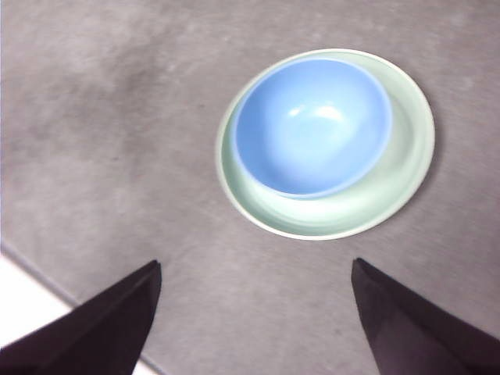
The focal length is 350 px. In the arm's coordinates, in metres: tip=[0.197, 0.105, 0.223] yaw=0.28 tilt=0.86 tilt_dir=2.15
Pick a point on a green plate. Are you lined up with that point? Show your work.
Green plate: at (348, 212)
Spot straight below the gripper: (333, 319)
Error right in the image ≈ 0.022 m
Error up in the image ≈ 0.090 m
Image right, in the arm's axes = (cos(yaw), sin(yaw)) = (cos(0.28), sin(0.28)) = (0.961, 0.276)
Image up, in the arm's axes = (-sin(yaw), cos(yaw)) = (-0.276, 0.961)
Move = error right · image right + error up · image up = 0.022 · (0.961, 0.276) + 0.090 · (-0.276, 0.961) = (-0.004, 0.093) m
Goal = tip + move = (0.197, 0.105) + (-0.004, 0.093) = (0.193, 0.198) m
Length of the move = √((-0.004)² + 0.093²) = 0.093 m
Lined up (within 0.02 m)? 0.093 ≥ 0.02, so no
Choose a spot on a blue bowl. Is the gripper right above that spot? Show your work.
Blue bowl: at (311, 125)
Spot straight below the gripper: (333, 319)
Error right in the image ≈ -0.006 m
Error up in the image ≈ 0.193 m
Image right, in the arm's axes = (cos(yaw), sin(yaw)) = (cos(0.28), sin(0.28)) = (0.961, 0.276)
Image up, in the arm's axes = (-sin(yaw), cos(yaw)) = (-0.276, 0.961)
Move = error right · image right + error up · image up = -0.006 · (0.961, 0.276) + 0.193 · (-0.276, 0.961) = (-0.059, 0.184) m
Goal = tip + move = (0.197, 0.105) + (-0.059, 0.184) = (0.138, 0.289) m
Length of the move = √((-0.059)² + 0.184²) = 0.193 m
Lined up (within 0.02 m)? 0.193 ≥ 0.02, so no
